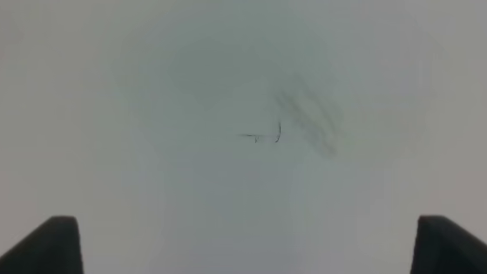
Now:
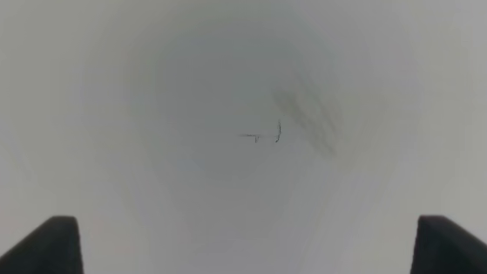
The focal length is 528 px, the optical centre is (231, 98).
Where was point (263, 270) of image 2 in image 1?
[262, 269]
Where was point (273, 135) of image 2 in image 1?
[273, 135]
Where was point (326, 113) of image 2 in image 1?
[325, 113]
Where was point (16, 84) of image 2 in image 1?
[15, 83]
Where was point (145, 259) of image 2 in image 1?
[144, 259]
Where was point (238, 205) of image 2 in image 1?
[237, 205]
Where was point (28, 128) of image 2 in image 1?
[28, 128]
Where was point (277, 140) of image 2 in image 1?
[276, 140]
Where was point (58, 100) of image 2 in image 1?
[58, 100]
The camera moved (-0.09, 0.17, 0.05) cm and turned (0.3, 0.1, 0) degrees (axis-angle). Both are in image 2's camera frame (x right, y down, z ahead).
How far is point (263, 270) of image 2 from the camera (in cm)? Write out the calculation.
In image 1: (262, 269)
Lens distortion: small
Without the rotation = (262, 269) rotated by (-0.3, -0.1, 0) degrees = (261, 272)
Shift in x = 261 - 263 = -2 px, too small to triangulate
Depth by eye: about 33.8 cm
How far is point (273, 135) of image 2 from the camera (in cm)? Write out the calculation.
In image 1: (273, 135)
Lens distortion: small
Without the rotation = (273, 135) rotated by (-0.3, -0.1, 0) degrees = (272, 138)
Shift in y = 138 - 135 = 3 px, too small to triangulate
Depth by eye: about 39.1 cm
